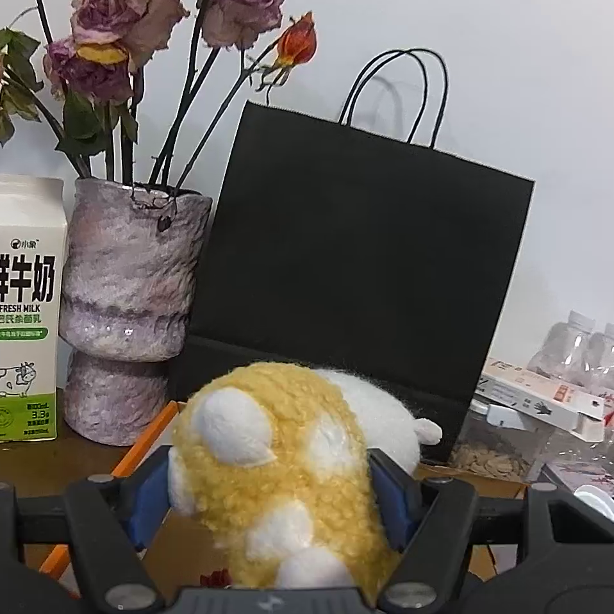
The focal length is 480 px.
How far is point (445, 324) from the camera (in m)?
0.38
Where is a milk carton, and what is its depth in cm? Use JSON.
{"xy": [23, 214], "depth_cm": 33.8}
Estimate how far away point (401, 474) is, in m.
0.12
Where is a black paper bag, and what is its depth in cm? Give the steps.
Location: (357, 252)
Edge pixels: (205, 247), (496, 323)
Span in pixels = √((496 - 205)² + (323 - 247)²) = 301 px
True span ≈ 24.9 cm
Depth = focal length × true span / span in pixels = 480 × 24.9 / 301 = 39.7 cm
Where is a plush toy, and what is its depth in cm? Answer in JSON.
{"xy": [268, 454], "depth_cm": 11.6}
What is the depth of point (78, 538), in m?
0.07
